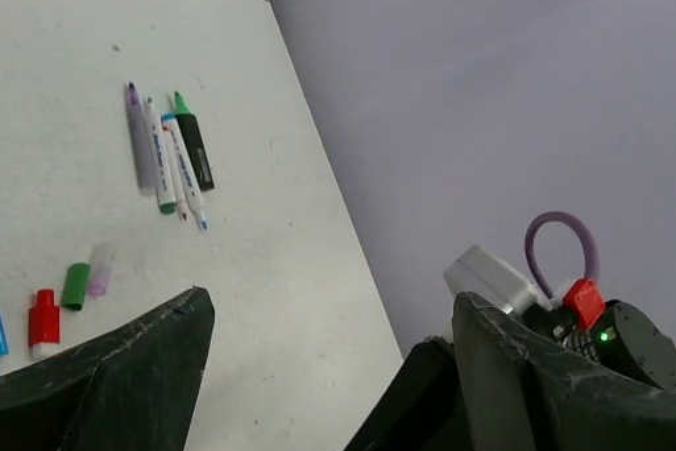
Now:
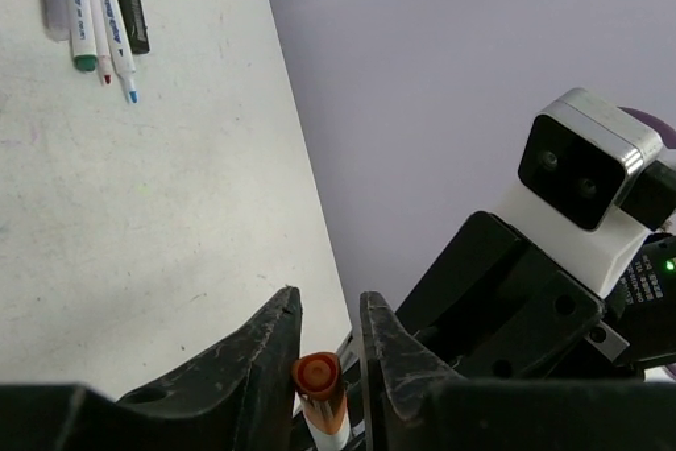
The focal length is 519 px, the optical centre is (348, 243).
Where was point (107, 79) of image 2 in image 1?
[184, 216]
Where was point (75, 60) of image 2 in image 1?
[161, 207]
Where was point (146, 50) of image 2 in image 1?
[212, 187]
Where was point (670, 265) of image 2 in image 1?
moved
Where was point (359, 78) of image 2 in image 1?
[397, 169]
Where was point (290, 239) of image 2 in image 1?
[347, 319]
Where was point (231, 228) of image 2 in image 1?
[291, 317]
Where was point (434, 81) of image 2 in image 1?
[463, 162]
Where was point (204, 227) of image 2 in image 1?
[268, 319]
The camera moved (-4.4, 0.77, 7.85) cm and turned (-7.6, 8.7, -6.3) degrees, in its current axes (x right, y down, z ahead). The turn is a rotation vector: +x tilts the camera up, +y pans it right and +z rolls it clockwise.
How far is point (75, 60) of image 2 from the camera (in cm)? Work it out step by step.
In image 1: (161, 207)
Lens distortion: small
Without the rotation = (161, 207) rotated by (7.6, -8.7, 6.3) degrees = (70, 105)
Disparity in y = 105 - 60 = 45 px
Pixels from centre = 105 - 243 = -138 px
Depth = (focal length × move down - pixels from centre × move ahead) / disparity = (519 × 0.77 - (-138) × 7.85) / 45 = (399.63 - (-1083.3)) / 45 = 1482.93 / 45 = 33.0 cm
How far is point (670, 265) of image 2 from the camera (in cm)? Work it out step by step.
In image 1: it moved, so can't triangulate
Depth by eye ≈ 24.5 cm
